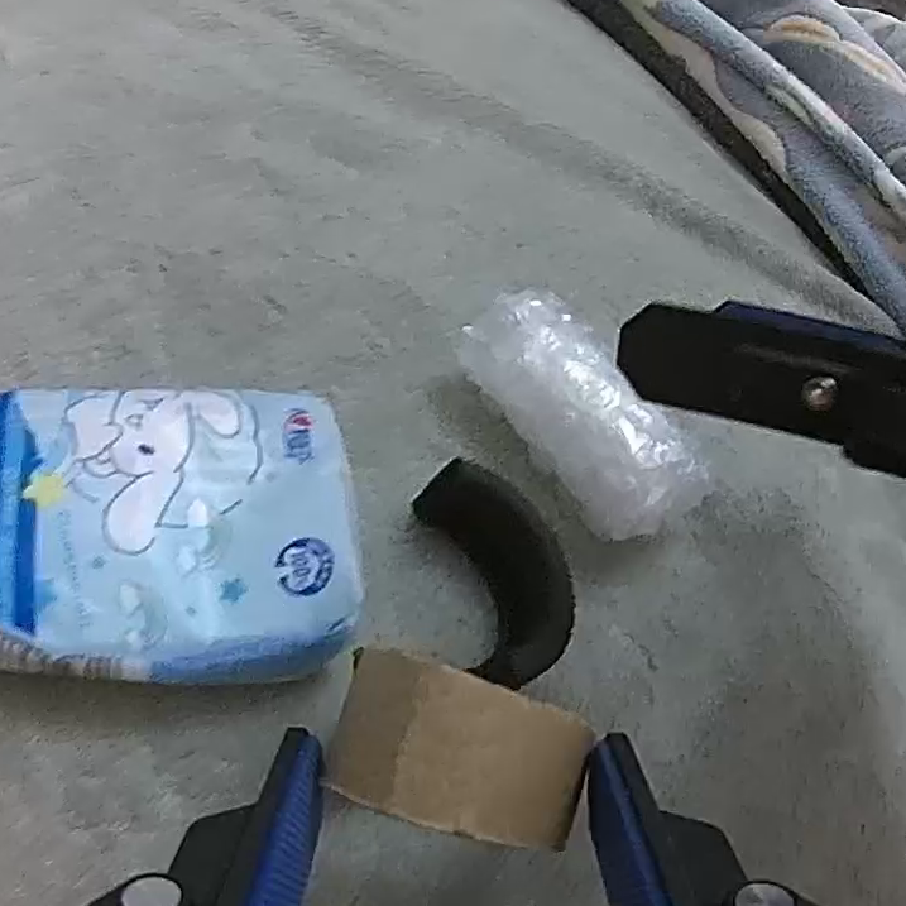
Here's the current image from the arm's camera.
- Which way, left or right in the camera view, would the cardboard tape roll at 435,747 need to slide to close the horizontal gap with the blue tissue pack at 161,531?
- left
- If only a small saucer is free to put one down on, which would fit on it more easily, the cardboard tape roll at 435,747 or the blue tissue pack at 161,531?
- the cardboard tape roll
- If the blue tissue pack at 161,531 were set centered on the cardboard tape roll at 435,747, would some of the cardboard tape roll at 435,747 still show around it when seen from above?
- no
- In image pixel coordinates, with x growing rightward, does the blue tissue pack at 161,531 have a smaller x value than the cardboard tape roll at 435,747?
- yes
